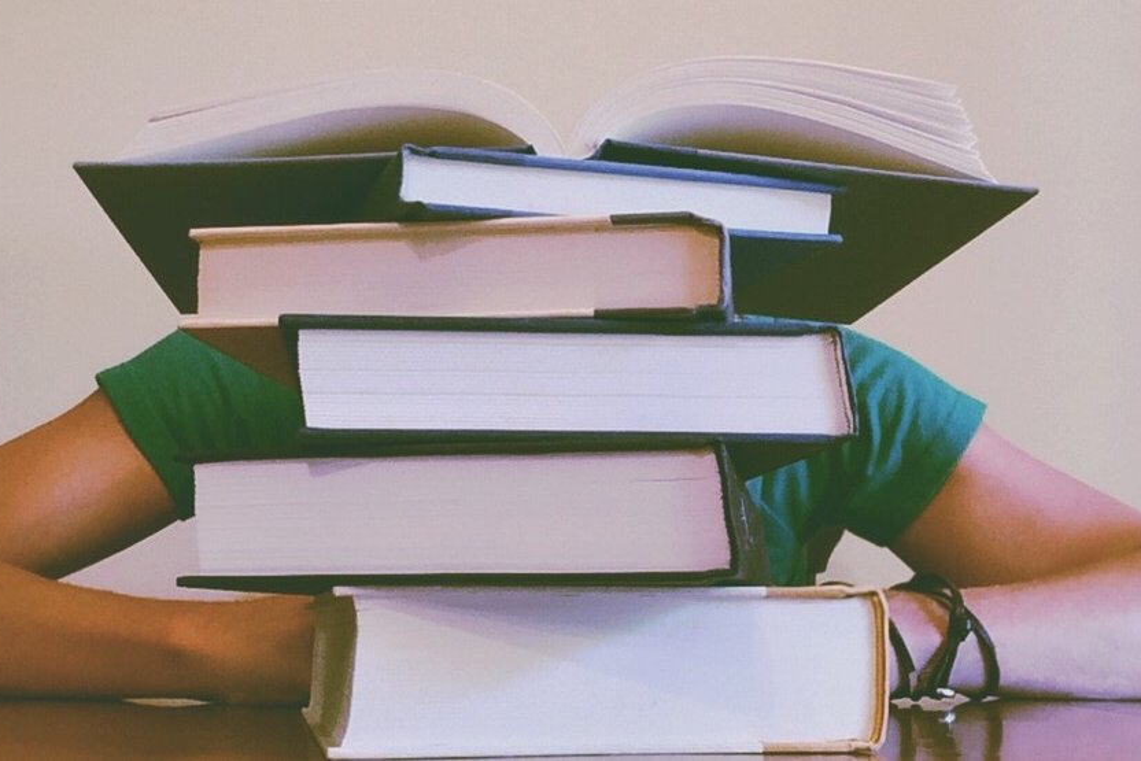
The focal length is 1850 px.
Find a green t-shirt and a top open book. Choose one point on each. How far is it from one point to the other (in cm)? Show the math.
Green t-shirt: pixel (793, 498), depth ≈ 92.6 cm
Top open book: pixel (626, 113), depth ≈ 56.4 cm
Offset across the image ≈ 17.2 cm
Depth offset = 92.6 − 56.4 = 36.2 cm
Total distance = √(offset across the image² + depth offset²) = √(17.2² + 36.2²) = 40.1 cm
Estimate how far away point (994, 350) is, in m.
1.106
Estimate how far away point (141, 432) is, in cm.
84.7
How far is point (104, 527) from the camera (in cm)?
84.7
